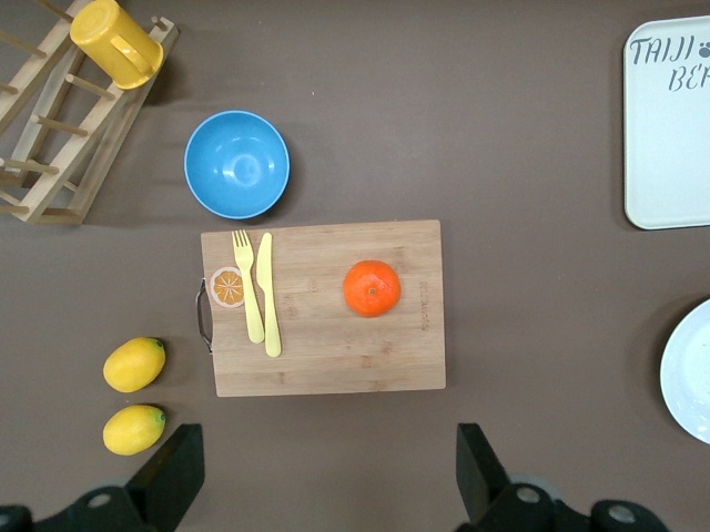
In reality, the orange at 371,285 is 71 mm wide.
The depth of the white glossy plate at 686,355 is 587 mm.
